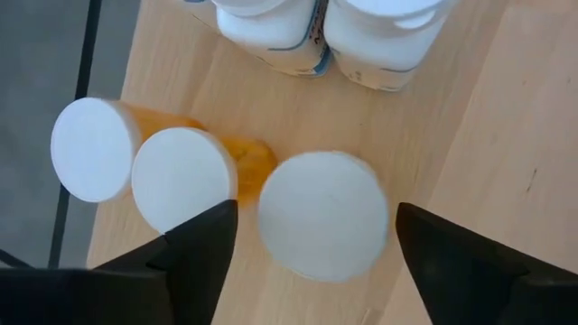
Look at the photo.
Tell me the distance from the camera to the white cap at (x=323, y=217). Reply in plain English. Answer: Looks like 9.8 centimeters.
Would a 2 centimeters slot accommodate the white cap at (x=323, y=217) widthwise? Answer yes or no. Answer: No
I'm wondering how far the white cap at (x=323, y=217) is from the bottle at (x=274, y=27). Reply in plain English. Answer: Around 6.8 centimeters.
